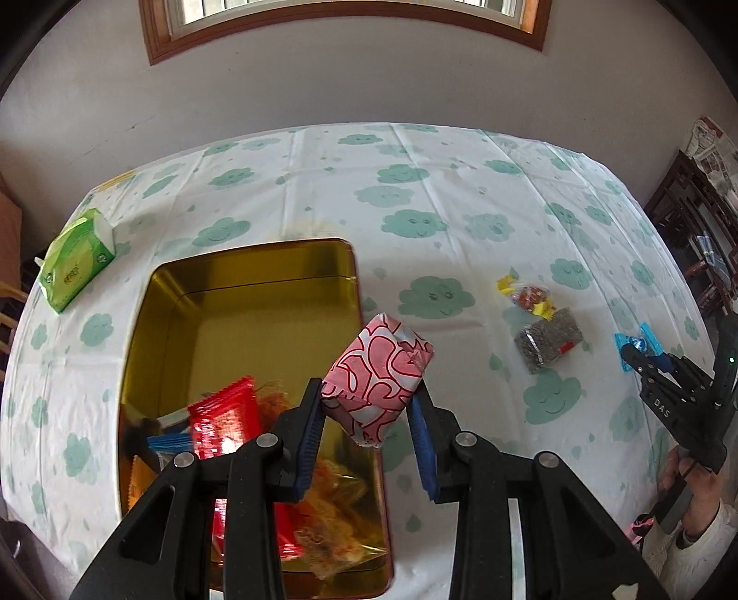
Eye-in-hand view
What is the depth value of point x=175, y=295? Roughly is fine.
about 22 cm
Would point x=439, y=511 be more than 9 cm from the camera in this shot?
yes
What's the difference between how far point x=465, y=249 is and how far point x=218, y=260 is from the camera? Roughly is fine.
about 7 cm
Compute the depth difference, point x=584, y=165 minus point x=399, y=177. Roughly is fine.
about 10 cm
